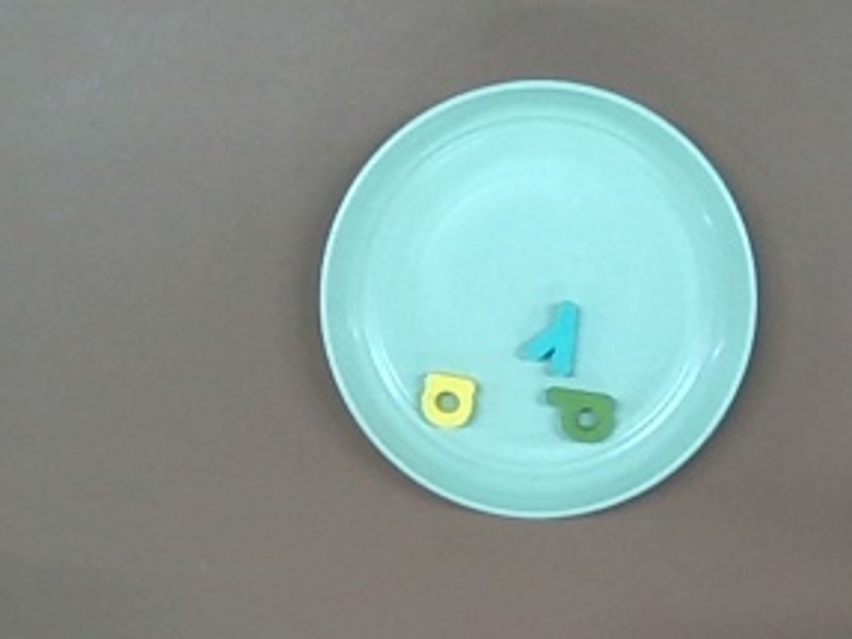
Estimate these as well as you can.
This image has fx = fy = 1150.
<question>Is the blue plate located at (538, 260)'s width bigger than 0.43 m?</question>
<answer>No</answer>
